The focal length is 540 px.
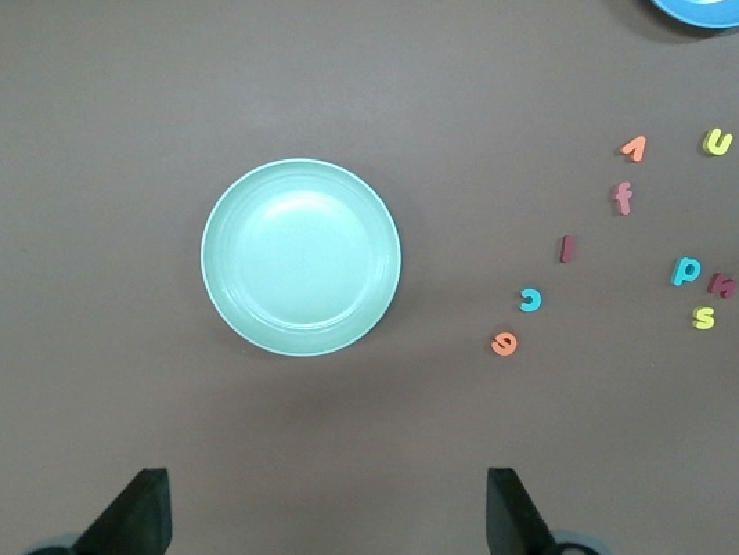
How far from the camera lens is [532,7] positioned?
0.529 metres

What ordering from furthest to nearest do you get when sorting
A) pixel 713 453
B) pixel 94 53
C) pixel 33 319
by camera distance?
pixel 713 453 > pixel 33 319 > pixel 94 53

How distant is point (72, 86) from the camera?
518mm

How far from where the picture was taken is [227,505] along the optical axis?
593mm

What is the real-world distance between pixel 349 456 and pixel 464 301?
21.2cm

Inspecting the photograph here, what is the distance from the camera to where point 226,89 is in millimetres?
526

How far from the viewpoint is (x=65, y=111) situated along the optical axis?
20.51 inches

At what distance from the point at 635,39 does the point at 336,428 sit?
50.9 cm

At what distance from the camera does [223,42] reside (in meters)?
0.519

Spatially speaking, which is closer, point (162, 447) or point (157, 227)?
point (157, 227)

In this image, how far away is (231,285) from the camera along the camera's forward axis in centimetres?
54.3

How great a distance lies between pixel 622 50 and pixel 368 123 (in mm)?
267

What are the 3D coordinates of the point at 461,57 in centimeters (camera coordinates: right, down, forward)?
(9.1, -21.9, 53.3)

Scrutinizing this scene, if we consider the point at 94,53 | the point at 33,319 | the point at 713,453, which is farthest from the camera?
the point at 713,453

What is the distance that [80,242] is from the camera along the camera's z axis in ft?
1.776

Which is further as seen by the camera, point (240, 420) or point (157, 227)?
point (240, 420)

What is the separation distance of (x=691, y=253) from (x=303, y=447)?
18.47 inches

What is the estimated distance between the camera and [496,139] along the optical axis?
0.547 meters

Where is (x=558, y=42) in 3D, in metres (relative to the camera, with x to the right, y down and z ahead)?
(0.189, -0.236, 0.535)

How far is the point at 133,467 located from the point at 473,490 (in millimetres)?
379

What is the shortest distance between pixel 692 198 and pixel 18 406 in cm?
75.0

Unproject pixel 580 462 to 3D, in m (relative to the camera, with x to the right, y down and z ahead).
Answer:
(0.239, 0.210, 0.607)

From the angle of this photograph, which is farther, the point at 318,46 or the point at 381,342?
the point at 381,342
